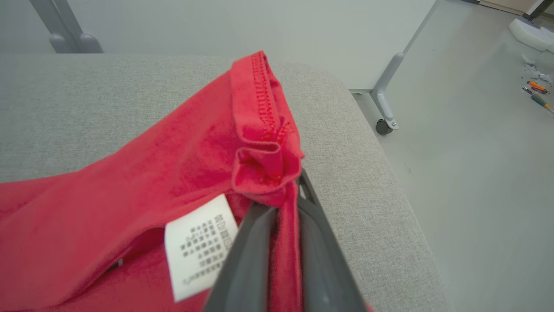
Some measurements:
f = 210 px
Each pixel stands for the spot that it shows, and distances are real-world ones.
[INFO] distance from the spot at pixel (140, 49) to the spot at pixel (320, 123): 58 cm
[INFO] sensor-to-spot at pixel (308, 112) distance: 30 cm
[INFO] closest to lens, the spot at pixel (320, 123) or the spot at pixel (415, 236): The spot at pixel (415, 236)
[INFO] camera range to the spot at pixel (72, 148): 20 cm
